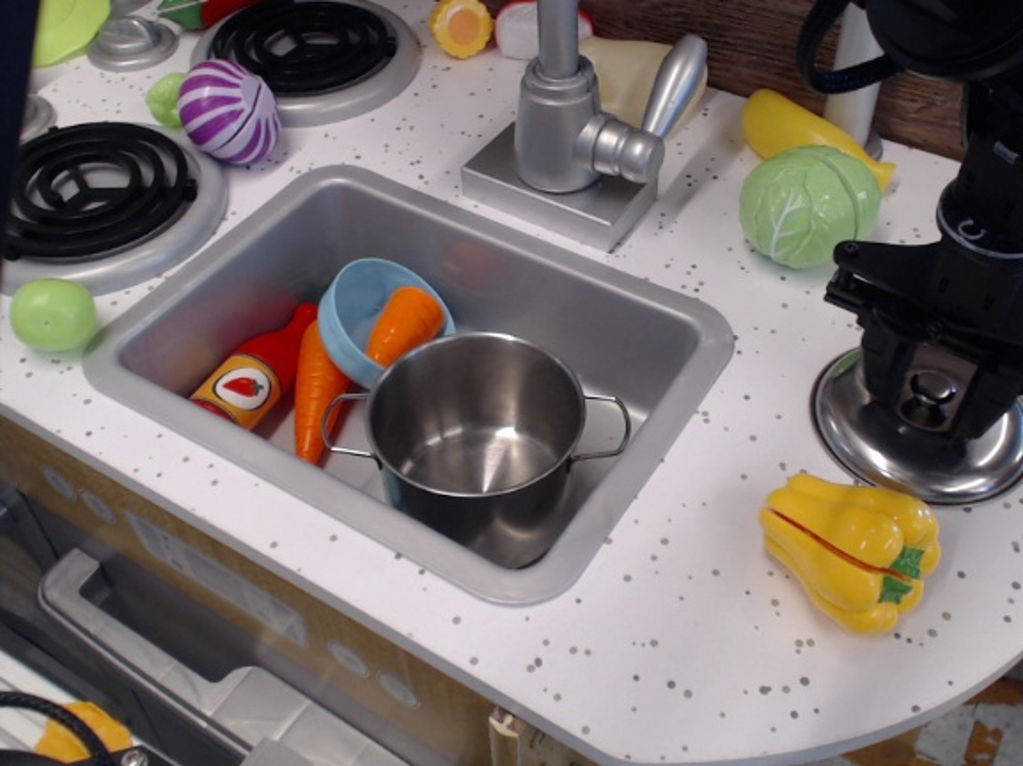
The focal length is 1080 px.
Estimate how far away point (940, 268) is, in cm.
37.9
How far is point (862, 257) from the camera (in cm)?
41.1
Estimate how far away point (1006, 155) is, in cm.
33.1
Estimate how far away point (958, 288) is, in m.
0.381
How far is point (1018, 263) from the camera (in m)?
0.352
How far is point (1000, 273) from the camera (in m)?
0.366
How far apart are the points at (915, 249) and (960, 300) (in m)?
0.035
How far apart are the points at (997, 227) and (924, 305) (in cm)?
5.3
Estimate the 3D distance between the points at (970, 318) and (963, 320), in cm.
0.3
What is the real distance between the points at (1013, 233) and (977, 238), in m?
0.012
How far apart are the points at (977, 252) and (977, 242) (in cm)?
0.4
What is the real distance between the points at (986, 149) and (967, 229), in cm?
3.1
